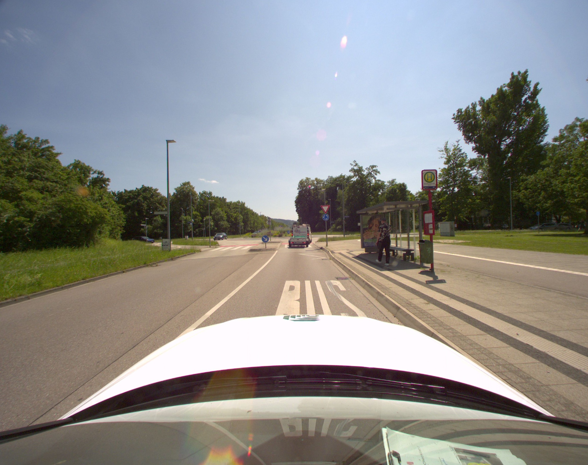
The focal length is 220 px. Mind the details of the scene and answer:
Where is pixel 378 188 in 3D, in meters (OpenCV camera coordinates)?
(21.64, -11.39, 59.23)

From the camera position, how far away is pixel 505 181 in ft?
156

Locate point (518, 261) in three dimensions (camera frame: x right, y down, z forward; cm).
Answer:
(745, 100, 744)

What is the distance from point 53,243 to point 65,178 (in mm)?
10289

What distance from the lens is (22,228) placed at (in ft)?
50.8

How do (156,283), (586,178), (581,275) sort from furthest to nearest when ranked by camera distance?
(586,178), (156,283), (581,275)

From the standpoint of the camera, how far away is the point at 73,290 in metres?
6.96

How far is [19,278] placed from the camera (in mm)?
6865

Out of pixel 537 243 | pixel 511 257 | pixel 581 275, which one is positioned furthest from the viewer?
pixel 537 243

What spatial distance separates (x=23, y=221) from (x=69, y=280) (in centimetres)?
1300

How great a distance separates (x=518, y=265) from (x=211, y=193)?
270 feet

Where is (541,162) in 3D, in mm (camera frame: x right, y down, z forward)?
(27681, -7643, 25005)

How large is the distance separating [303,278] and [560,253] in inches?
399

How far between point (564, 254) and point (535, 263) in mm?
2899

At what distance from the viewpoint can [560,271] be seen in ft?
18.6

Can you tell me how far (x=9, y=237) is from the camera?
14570 mm

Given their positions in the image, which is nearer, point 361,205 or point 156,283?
point 156,283

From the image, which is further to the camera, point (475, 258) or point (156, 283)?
point (475, 258)

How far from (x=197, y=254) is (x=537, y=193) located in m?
34.3

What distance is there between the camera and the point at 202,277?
7796mm

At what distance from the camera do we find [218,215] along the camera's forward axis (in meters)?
73.3

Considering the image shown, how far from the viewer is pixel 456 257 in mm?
8939
